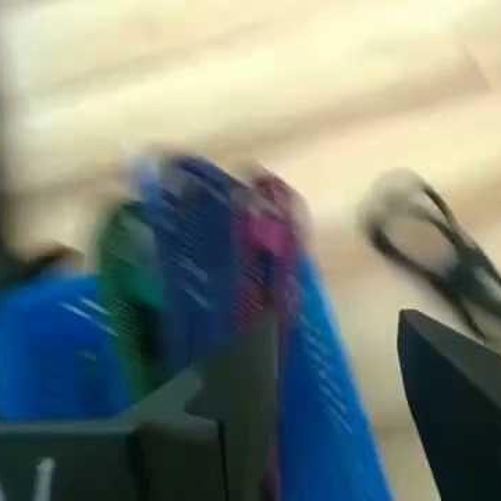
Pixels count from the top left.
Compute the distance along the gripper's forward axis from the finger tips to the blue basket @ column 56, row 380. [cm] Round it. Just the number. 6
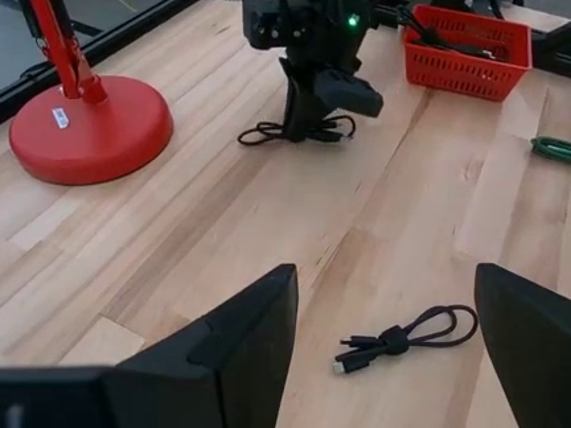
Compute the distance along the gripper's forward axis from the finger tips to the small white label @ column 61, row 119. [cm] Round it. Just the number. 33
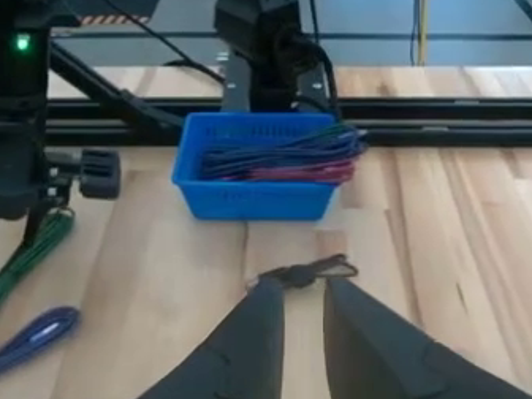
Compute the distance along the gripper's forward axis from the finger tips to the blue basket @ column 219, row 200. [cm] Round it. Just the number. 35
